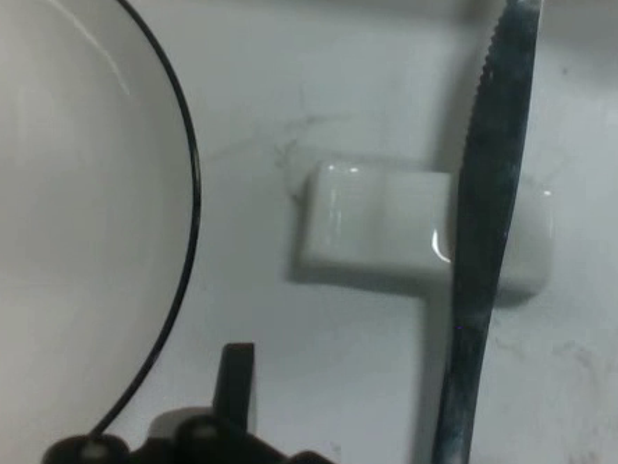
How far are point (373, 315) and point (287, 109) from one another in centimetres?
7.4

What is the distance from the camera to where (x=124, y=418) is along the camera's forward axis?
0.26 meters

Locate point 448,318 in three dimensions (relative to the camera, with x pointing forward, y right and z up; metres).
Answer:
(0.267, 0.044, -0.027)

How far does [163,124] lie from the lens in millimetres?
262

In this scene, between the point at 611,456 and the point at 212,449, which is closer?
the point at 212,449

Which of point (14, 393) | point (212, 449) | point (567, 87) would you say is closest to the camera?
point (212, 449)

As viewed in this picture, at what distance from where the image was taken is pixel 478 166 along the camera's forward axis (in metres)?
0.26

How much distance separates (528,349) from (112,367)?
0.13 meters

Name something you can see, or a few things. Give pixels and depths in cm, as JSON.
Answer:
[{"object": "knife", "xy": [492, 160], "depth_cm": 26.2}]

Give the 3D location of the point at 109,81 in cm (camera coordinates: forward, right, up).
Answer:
(26.9, -6.4, 4.8)

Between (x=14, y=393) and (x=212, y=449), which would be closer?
(x=212, y=449)

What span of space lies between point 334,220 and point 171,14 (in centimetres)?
9.4

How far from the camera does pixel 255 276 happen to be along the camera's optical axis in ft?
0.88

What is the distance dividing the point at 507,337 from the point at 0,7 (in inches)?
7.62

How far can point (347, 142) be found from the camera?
278 mm

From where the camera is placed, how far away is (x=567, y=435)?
0.856 feet

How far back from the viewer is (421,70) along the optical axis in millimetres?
283

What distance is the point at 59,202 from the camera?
27.0 cm
